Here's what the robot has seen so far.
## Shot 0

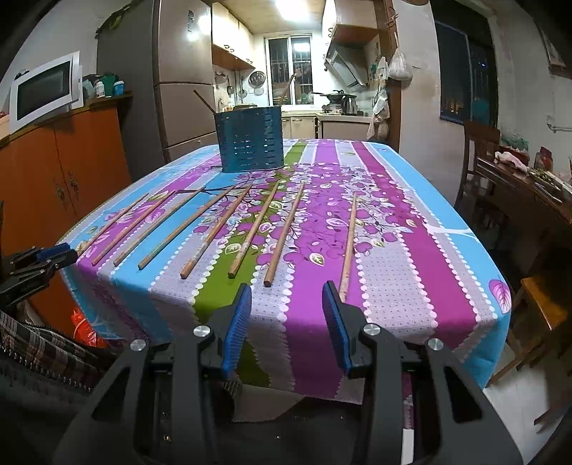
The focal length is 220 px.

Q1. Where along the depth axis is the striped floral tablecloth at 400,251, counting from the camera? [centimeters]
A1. 21.6

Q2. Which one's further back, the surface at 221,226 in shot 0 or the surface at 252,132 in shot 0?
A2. surface at 252,132 in shot 0

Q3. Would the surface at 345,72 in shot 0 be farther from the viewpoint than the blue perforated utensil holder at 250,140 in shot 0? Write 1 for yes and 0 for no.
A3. 1

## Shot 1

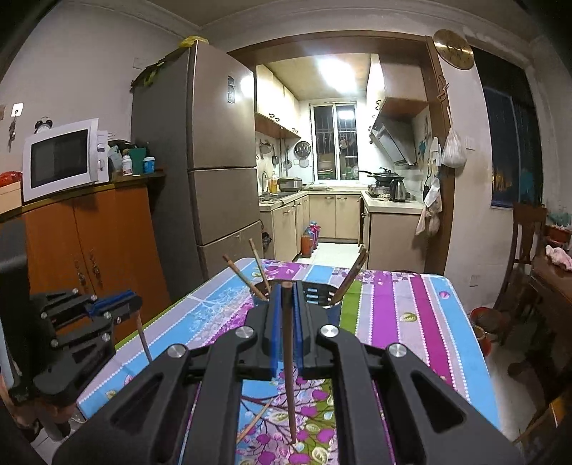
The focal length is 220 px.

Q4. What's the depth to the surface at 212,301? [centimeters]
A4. 57.6

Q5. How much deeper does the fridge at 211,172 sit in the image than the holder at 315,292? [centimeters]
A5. 59.6

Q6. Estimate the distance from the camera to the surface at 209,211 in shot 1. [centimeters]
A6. 100.0

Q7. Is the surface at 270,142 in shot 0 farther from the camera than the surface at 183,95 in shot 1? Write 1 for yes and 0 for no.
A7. 0

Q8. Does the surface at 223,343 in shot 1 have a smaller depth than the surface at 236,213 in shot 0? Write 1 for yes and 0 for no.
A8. 1

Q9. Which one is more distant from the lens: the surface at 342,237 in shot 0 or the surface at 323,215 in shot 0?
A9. surface at 323,215 in shot 0

